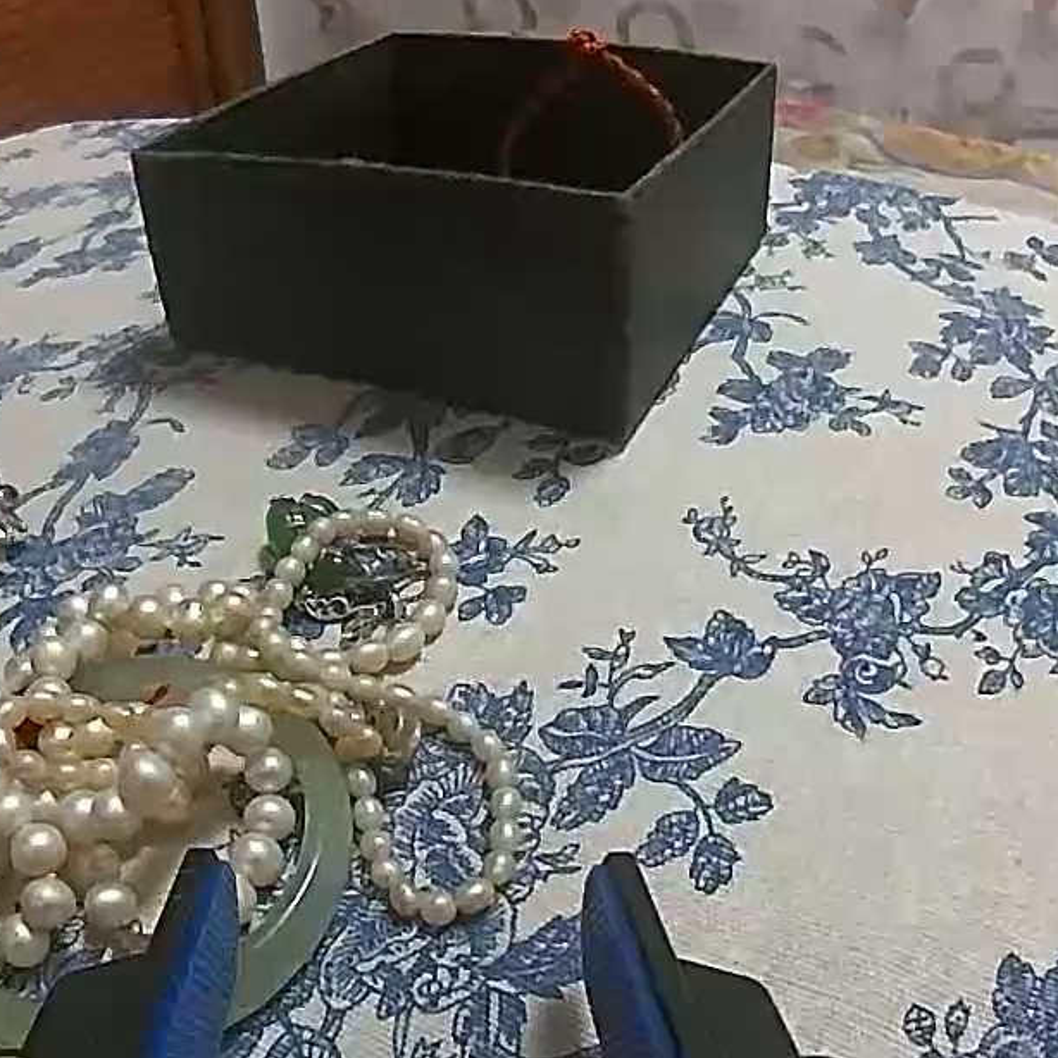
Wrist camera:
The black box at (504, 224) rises 6 cm from the work surface.
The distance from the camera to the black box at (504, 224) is 20 cm.
